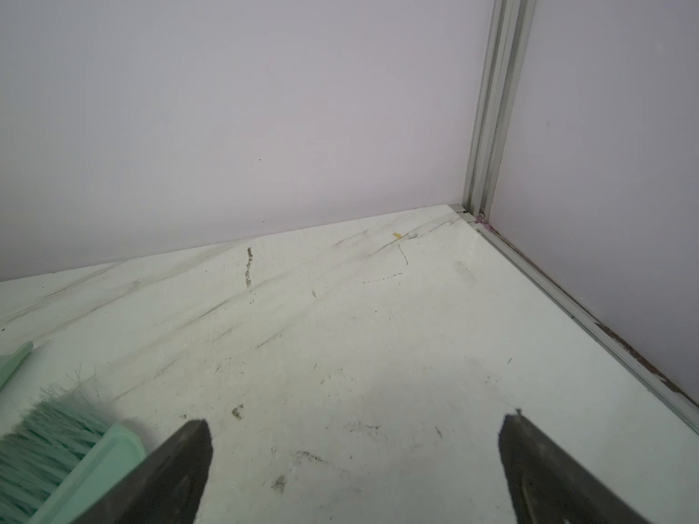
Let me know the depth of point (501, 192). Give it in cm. 43.1 cm from the camera.
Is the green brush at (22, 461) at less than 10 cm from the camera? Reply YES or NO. NO.
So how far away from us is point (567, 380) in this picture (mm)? Around 224 mm.
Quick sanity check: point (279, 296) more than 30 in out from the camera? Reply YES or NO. NO.
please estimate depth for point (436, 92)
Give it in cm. Depth: 38.6 cm.
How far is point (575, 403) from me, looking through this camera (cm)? Around 21.1 cm.
